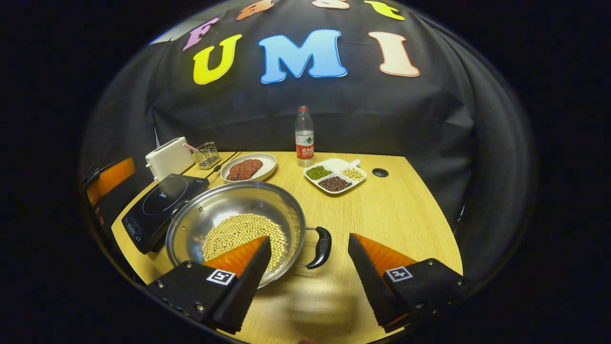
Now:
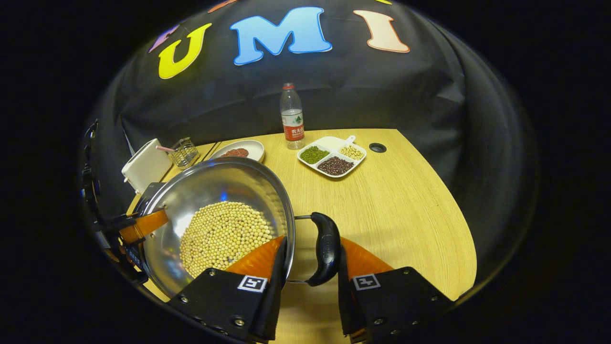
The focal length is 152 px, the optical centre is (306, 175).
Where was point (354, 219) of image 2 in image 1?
[340, 230]
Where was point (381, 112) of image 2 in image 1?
[389, 139]
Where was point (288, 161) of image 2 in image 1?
[295, 175]
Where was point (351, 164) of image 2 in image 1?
[349, 184]
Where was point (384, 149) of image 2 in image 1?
[386, 174]
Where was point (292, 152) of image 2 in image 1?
[301, 169]
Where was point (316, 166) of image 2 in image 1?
[317, 182]
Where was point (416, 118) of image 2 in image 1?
[423, 144]
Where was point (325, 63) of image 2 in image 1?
[339, 88]
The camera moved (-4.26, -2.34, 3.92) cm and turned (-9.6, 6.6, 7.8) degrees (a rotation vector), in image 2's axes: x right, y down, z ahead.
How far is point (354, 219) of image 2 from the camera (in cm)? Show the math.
Same point in image 1: (340, 230)
Lens distortion: too large to triangulate
Depth ≈ 25.8 cm
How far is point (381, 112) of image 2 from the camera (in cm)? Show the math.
Same point in image 1: (389, 139)
Lens distortion: too large to triangulate
Depth ≈ 46.7 cm
